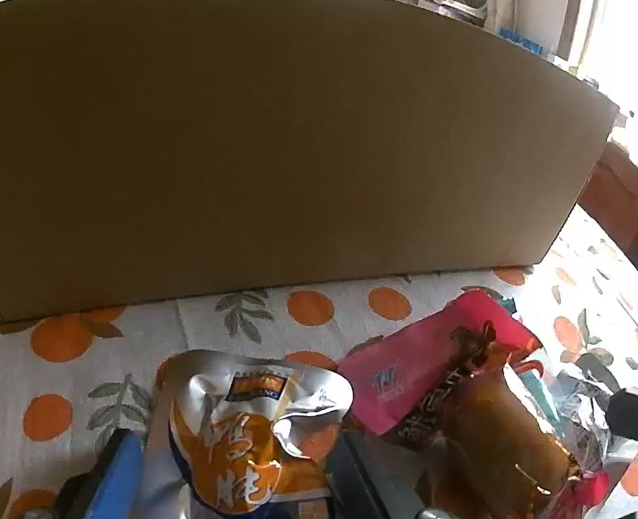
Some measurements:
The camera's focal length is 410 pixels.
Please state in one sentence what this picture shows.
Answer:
The picture shows a cardboard box and several colourful foil or plastic packets on a patterned tablecloth.
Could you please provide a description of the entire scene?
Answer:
A large, plain brown cardboard box stands on a surface covered with a pale cloth printed with orange circles and green leaves. In front of it are several shiny packets, including an orange and silver one and a pink one, along with dark gripper parts at the lower edge. A bright area and some indistinct items are visible in the background at the upper right.
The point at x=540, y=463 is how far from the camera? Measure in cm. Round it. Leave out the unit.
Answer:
10
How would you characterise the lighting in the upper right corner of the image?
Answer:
Very bright and overexposed.
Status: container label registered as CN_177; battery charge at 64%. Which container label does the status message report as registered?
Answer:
The registered container label is CN_177.
